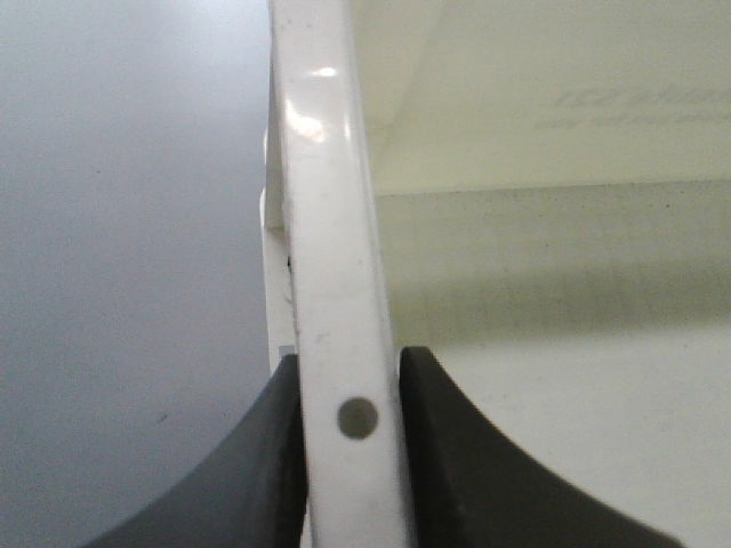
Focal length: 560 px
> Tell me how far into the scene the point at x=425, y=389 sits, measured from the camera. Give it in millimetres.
About 98 millimetres
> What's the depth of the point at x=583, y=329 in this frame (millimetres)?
About 333 millimetres
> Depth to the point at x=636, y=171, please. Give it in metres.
About 0.364 metres
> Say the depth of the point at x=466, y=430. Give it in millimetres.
About 85 millimetres
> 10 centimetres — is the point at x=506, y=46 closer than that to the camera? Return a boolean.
False
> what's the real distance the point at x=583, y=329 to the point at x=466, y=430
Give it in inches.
About 10.8 inches
